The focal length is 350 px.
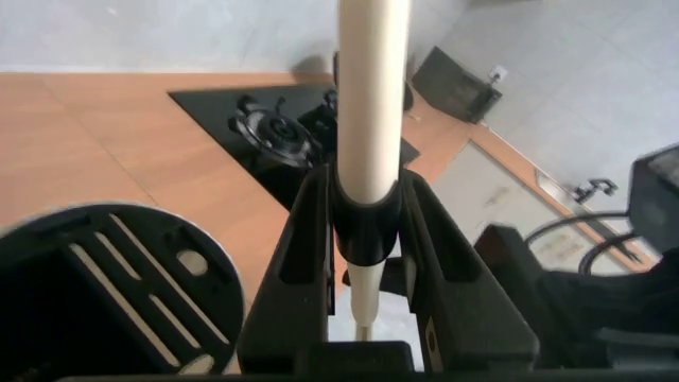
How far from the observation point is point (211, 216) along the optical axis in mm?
531

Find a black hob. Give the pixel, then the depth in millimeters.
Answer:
(275,134), 723 millimeters

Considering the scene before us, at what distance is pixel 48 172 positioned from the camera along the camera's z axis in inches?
17.02

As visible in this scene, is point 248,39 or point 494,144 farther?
point 494,144

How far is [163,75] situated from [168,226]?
633mm

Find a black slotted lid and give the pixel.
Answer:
(117,287)

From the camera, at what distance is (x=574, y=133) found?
5.326ft

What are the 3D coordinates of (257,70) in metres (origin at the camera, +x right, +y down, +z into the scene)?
(-0.224, -0.345, 0.959)

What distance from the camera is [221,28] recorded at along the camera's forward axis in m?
0.761

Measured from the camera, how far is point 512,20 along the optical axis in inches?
63.22

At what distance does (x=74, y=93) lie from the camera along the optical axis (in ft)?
1.831

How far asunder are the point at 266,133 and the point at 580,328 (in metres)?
0.661

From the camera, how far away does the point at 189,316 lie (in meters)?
0.199

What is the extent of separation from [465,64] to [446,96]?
0.289 meters

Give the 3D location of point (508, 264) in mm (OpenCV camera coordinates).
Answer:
(79, 32, 157)

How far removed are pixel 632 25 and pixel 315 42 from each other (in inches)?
54.07

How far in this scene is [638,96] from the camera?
146.8 centimetres

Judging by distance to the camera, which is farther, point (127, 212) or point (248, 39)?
point (248, 39)

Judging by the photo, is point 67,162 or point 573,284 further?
point 67,162
